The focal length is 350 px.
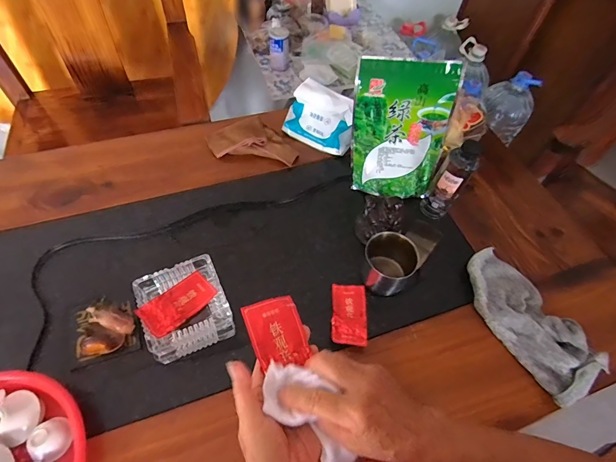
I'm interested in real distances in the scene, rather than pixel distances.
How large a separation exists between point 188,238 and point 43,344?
0.896ft

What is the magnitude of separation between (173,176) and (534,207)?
2.441ft

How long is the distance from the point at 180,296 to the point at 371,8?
152.8 cm

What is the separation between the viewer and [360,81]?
618 mm

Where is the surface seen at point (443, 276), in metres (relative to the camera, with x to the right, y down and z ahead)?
(0.262, 0.089, 0.683)

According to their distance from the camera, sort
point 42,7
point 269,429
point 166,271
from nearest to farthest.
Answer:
point 269,429, point 166,271, point 42,7

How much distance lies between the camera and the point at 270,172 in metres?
0.76

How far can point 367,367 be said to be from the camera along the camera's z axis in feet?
1.07

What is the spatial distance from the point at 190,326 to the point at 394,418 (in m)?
0.35

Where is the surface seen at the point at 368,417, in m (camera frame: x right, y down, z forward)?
(0.049, 0.150, 0.284)

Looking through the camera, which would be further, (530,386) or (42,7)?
(42,7)

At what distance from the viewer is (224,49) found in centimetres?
148.4

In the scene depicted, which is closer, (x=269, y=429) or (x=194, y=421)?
(x=269, y=429)

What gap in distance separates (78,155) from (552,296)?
1.01 metres

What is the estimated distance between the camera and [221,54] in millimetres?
1494

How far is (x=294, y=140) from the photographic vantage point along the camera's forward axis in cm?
81.2

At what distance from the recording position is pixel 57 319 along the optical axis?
57.2 centimetres

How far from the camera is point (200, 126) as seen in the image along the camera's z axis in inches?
32.11

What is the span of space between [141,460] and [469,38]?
5.903 feet

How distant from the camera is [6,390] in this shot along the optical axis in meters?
0.49

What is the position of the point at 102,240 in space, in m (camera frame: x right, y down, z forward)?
(-0.378, 0.018, 0.647)

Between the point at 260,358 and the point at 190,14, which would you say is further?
the point at 190,14

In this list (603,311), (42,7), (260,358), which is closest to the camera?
(260,358)
